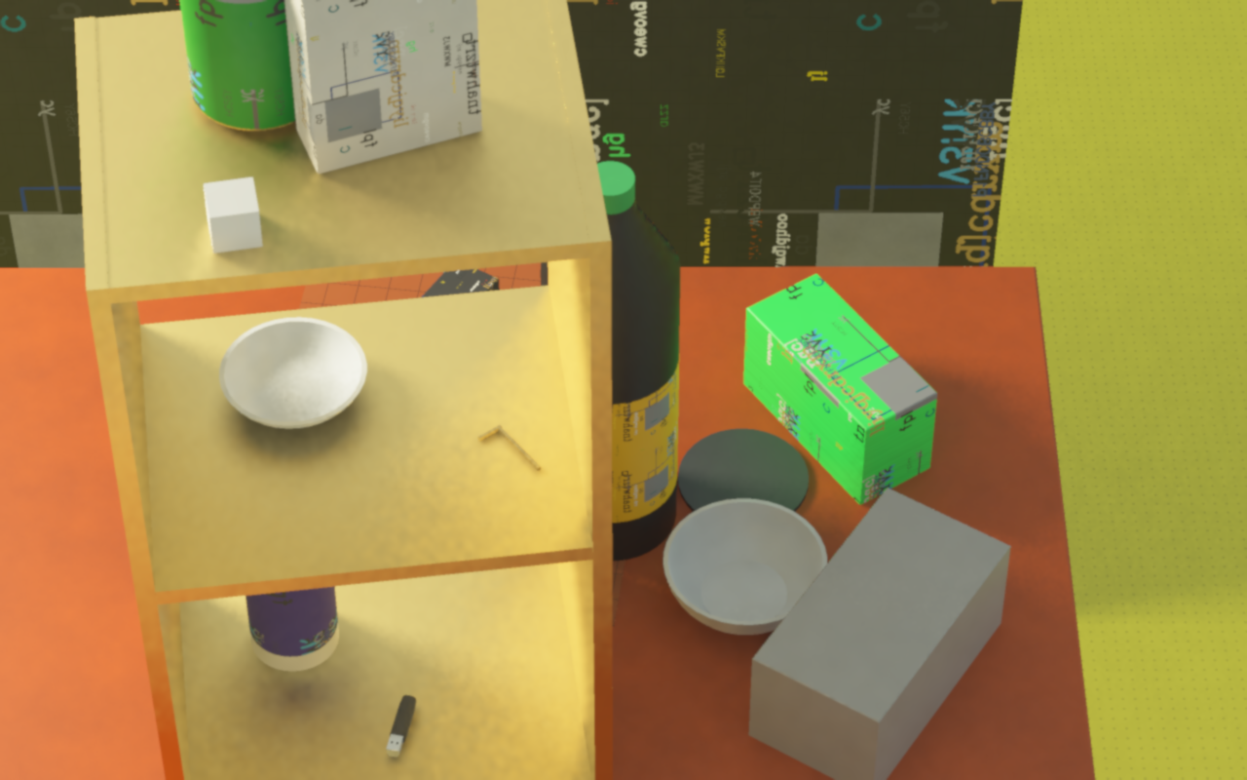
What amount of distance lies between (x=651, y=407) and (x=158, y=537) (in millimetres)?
368

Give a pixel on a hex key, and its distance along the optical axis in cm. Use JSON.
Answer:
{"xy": [511, 443], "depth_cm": 204.6}

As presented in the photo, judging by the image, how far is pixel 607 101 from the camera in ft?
9.023

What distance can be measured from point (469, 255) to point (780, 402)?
0.618m

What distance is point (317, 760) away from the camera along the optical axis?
219.7 cm

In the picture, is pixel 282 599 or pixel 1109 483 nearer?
pixel 282 599

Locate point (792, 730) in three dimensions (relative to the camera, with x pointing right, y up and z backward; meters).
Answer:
(0.106, -0.214, -2.193)

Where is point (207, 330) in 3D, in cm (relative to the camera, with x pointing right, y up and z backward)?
(-25.2, 3.6, -211.1)

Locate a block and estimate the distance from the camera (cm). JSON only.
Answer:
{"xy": [233, 214], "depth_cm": 179.2}

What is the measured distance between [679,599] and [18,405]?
49.9cm

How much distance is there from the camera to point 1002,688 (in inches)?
88.64

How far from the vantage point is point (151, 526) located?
200.3 centimetres

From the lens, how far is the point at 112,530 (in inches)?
92.18

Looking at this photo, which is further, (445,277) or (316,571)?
(445,277)

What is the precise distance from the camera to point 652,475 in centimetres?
227.2

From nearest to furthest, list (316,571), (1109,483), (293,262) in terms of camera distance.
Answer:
(293,262) < (316,571) < (1109,483)

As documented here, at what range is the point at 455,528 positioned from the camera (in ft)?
6.577

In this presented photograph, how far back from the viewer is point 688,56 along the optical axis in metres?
2.715

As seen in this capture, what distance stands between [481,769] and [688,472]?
0.945 ft
